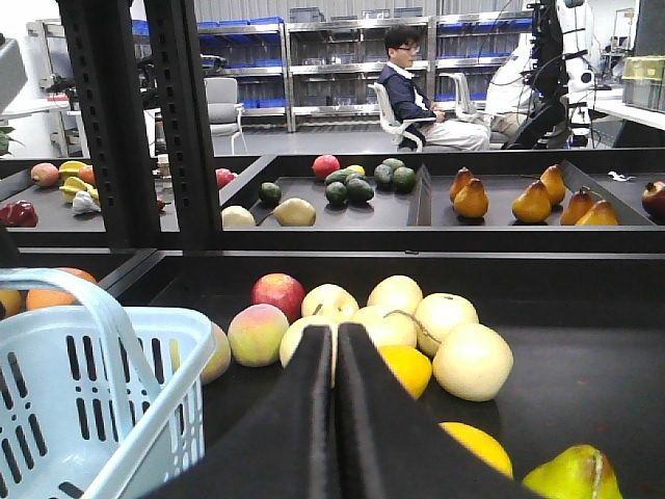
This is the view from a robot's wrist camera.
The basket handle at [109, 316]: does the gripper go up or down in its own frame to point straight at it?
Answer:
down
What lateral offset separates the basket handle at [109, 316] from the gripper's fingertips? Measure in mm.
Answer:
124 mm to the left
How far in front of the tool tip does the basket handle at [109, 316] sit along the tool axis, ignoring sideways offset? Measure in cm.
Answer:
15.6 cm
